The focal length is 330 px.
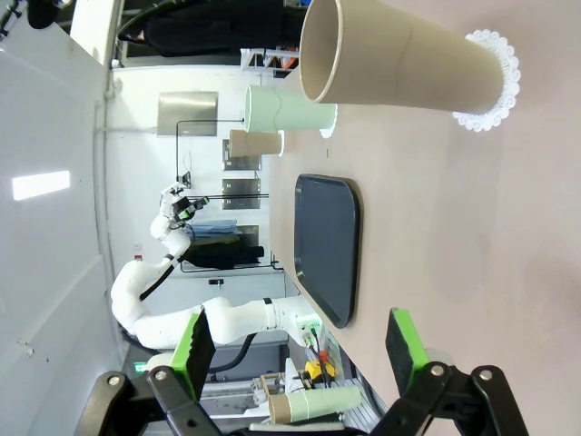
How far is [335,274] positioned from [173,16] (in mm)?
2127

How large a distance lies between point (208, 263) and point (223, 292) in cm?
47.1

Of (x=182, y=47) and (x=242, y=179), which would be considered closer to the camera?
(x=182, y=47)

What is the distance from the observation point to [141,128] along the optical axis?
12.465 feet

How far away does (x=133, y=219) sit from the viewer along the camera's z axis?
3977mm

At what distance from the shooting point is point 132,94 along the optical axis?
3.678 meters

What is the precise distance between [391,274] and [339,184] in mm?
188

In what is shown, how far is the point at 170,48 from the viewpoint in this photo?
2.025 metres

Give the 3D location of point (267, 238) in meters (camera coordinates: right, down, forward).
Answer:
(-0.384, 0.160, 4.507)

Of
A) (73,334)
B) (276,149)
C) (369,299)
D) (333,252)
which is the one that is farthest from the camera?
(73,334)

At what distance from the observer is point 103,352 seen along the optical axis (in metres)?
3.456

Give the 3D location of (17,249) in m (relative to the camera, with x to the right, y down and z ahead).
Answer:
(-2.075, 0.168, 1.834)

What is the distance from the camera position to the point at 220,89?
4.015 metres

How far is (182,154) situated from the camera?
4025mm

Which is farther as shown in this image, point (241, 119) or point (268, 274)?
point (268, 274)

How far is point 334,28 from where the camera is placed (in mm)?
225

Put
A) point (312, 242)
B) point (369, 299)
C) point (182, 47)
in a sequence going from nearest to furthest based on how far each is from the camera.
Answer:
point (369, 299) < point (312, 242) < point (182, 47)

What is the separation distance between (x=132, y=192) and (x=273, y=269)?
7.269 feet

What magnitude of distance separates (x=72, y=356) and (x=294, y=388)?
2.662 m

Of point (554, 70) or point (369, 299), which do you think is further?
point (369, 299)

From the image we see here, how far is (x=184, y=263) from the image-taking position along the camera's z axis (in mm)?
4279

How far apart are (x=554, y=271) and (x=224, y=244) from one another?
429.0 cm

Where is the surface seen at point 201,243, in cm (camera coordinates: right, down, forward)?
(-124.5, 22.6, 423.3)
